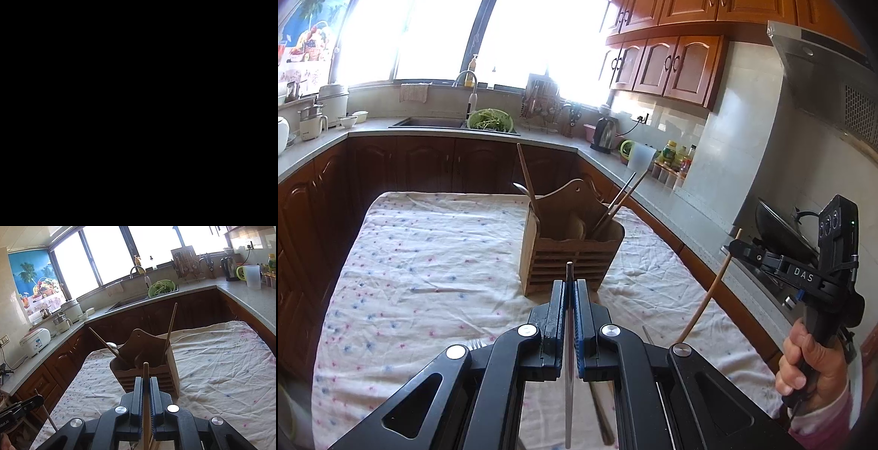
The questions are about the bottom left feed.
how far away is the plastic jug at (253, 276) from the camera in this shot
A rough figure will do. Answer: 66 cm
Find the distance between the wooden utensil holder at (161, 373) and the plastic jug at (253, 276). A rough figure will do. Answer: 92 cm
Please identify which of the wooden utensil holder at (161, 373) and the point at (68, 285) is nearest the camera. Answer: the wooden utensil holder at (161, 373)
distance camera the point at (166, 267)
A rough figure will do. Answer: 160 cm
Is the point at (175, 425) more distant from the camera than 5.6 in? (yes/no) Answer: no
